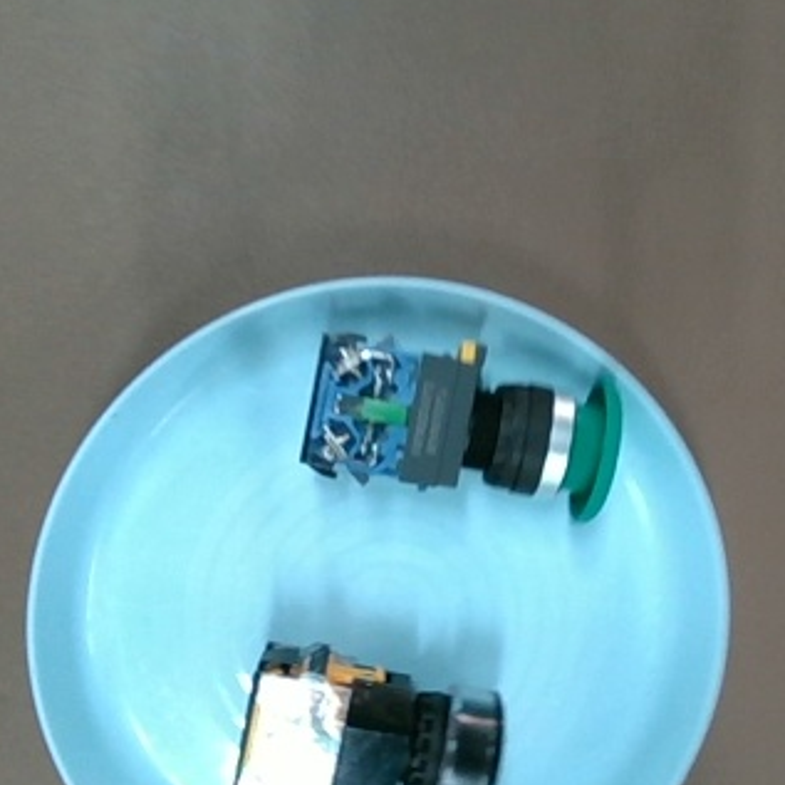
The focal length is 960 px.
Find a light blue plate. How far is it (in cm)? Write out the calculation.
Position in the image: (196, 548)
Edge pixels: (28, 619), (726, 619)
Size in pixels = 726 - 28 = 698 px
Actual size ≈ 18.5 cm
Depth = focal length × actual size / size in pixels = 960 × 18.5 / 698 = 25.4 cm
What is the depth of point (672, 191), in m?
0.267
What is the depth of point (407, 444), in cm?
23.5
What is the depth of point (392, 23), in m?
0.252
